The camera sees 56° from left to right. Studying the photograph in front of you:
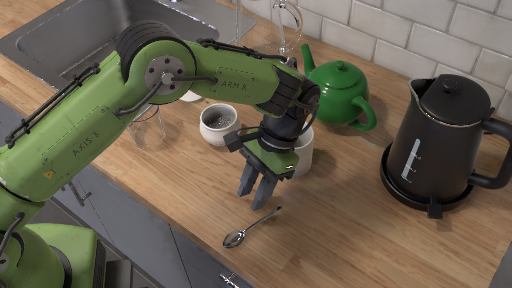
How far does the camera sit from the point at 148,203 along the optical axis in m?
0.975

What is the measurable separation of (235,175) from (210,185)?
5.5cm

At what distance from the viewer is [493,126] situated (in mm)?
784

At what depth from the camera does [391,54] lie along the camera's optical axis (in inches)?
44.96

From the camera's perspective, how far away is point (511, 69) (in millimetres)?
973

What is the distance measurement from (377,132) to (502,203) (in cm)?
28.0

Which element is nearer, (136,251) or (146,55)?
(146,55)

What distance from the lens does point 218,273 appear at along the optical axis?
112.4 cm

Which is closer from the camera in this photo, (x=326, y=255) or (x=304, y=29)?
(x=326, y=255)

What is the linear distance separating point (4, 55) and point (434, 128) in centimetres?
109.8

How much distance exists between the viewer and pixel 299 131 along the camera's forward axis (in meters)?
0.801

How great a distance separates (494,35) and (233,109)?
21.25 inches

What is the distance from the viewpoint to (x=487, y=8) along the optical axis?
924mm

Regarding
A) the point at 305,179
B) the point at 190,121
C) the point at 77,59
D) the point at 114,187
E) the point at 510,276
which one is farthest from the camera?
the point at 77,59

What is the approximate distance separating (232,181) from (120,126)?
0.423 meters

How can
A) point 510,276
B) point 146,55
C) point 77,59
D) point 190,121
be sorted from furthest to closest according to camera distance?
point 77,59 → point 510,276 → point 190,121 → point 146,55

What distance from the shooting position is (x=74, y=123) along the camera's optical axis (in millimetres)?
573

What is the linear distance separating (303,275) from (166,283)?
862mm

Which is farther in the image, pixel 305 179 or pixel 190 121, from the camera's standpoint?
pixel 190 121

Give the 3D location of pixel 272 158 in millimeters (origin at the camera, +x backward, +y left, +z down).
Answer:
(-807, -27, 24)

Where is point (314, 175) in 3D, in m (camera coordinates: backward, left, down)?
(-0.987, -0.119, 0.064)

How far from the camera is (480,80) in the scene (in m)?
1.036

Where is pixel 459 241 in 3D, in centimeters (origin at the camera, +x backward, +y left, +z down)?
(-87.7, -36.8, 17.6)
